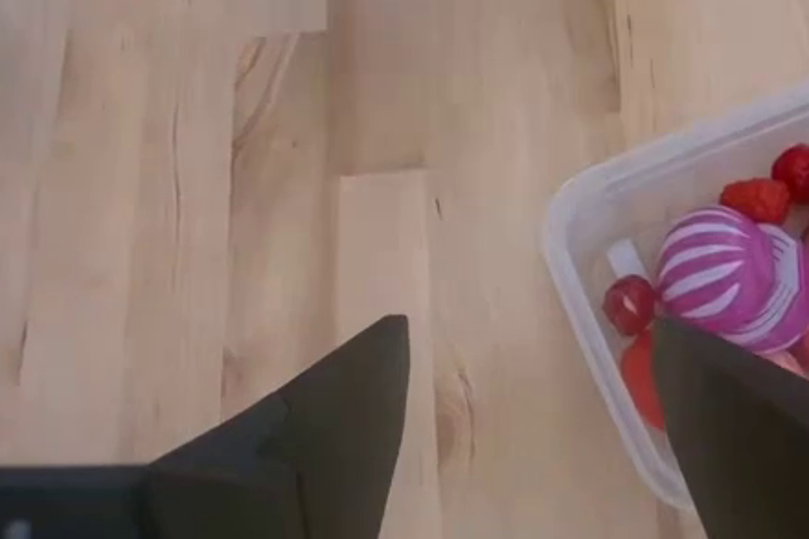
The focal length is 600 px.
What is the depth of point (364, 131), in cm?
28.1
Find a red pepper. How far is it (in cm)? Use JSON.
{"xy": [808, 166], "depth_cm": 23.7}
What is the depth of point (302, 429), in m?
0.064
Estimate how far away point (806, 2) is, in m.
0.285
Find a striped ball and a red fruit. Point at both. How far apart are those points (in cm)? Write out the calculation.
Striped ball: pixel (717, 249), depth ~ 21.0 cm
Red fruit: pixel (627, 304), depth ~ 23.1 cm
Offset in the image plane ~ 3.5 cm
Depth offset = 23.1 - 21.0 = 2.1 cm
Total distance = sqrt(offset in the image plane**2 + depth offset**2) = sqrt(3.5**2 + 2.1**2) = 4.1 cm
